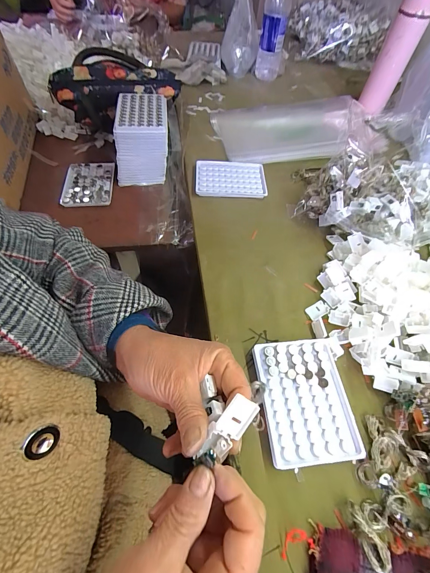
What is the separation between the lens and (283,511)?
10.81 inches

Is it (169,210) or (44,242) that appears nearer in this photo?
(44,242)

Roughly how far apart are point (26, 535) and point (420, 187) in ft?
2.382

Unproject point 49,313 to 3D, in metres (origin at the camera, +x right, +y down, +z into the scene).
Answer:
(-0.138, 0.022, 0.237)

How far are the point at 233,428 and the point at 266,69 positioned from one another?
2.977ft

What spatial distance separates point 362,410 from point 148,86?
25.70 inches

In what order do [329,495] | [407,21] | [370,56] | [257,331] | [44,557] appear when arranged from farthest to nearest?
[370,56]
[407,21]
[257,331]
[329,495]
[44,557]

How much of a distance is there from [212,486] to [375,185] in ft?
1.564

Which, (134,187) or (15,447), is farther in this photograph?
(134,187)

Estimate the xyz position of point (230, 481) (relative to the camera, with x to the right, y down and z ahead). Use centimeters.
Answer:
(0.9, 11.8, 17.2)

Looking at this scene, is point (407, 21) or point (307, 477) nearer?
point (307, 477)

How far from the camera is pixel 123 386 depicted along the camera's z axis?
0.348 m

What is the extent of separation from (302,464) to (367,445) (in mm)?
82

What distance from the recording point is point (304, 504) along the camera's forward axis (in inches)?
10.99

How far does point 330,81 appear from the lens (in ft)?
2.632

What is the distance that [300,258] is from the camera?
45.2 centimetres

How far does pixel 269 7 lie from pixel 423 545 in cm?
103.1

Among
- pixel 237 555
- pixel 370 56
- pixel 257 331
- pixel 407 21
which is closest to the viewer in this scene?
pixel 237 555

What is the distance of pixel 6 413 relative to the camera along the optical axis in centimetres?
18.8

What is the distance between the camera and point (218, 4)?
80.25 inches

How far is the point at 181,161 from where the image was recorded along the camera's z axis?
590 millimetres

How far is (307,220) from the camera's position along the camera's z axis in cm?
49.3

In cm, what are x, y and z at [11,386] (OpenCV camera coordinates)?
(-13.6, 6.7, 19.1)
